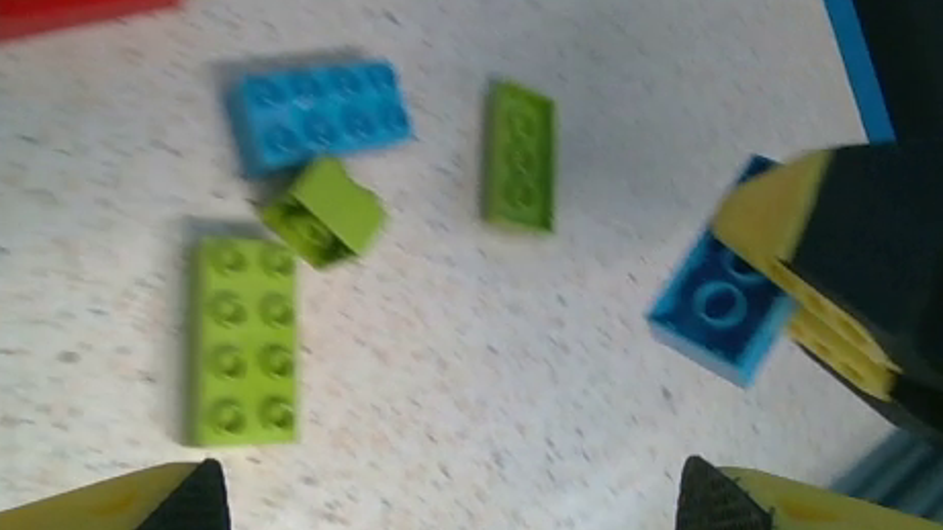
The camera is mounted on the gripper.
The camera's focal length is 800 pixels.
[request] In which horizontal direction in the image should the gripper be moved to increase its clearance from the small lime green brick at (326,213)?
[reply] right
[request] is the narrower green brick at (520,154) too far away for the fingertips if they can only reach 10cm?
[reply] yes
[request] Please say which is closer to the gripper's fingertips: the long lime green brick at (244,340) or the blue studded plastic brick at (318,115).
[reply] the long lime green brick
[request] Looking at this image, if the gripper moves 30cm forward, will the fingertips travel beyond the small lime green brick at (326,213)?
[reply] yes
